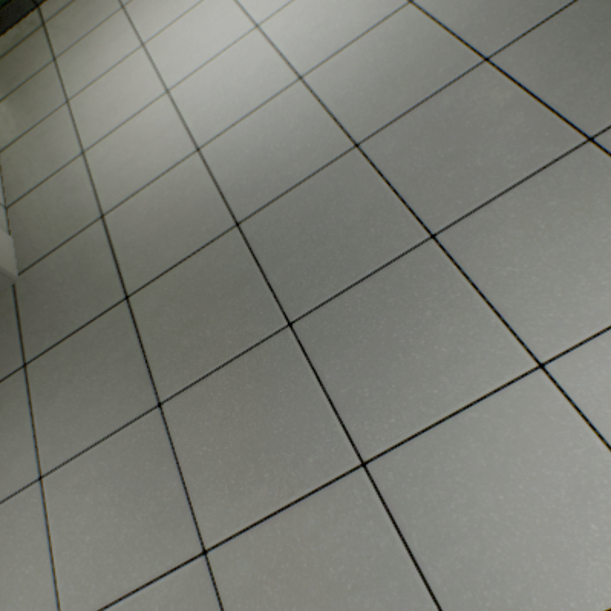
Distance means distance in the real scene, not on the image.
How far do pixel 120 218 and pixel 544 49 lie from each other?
165cm

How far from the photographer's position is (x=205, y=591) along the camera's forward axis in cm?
120

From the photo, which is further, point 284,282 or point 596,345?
point 284,282

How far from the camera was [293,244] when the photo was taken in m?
1.69

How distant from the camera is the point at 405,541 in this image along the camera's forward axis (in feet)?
3.65

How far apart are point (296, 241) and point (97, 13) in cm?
239

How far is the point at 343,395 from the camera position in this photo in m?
1.35

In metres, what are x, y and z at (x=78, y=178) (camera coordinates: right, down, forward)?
(-1.07, -0.58, 2.35)

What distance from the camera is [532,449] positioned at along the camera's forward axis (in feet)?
3.70

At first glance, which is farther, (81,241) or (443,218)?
(81,241)

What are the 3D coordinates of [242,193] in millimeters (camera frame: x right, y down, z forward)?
(-240, -408, 1901)

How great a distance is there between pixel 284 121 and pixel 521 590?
1748mm

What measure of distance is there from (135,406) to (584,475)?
1293mm

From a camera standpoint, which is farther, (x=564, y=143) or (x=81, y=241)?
(x=81, y=241)

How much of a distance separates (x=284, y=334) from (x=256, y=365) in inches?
5.0

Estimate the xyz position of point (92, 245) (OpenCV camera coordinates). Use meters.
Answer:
(-0.90, -0.24, 2.07)

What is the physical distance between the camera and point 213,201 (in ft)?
6.36

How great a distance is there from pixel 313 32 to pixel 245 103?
41cm

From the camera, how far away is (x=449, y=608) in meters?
1.02

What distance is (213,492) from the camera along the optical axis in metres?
1.34

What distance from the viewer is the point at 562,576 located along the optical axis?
0.98 metres

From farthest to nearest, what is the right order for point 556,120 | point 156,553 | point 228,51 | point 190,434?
point 228,51 > point 556,120 > point 190,434 > point 156,553

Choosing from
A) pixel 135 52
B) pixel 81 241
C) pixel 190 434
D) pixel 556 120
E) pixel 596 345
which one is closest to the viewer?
pixel 596 345
